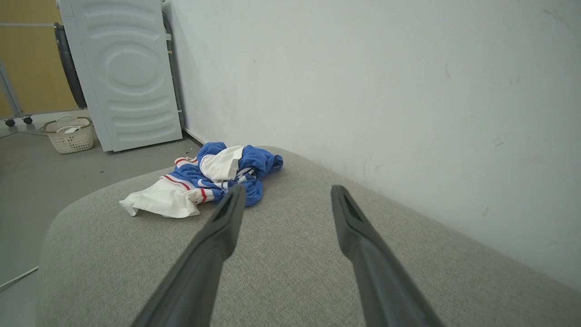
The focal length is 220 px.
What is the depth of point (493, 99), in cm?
35.1
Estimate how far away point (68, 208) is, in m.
0.375
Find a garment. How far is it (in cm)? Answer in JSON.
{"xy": [223, 167], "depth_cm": 35.8}
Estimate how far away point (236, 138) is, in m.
1.103
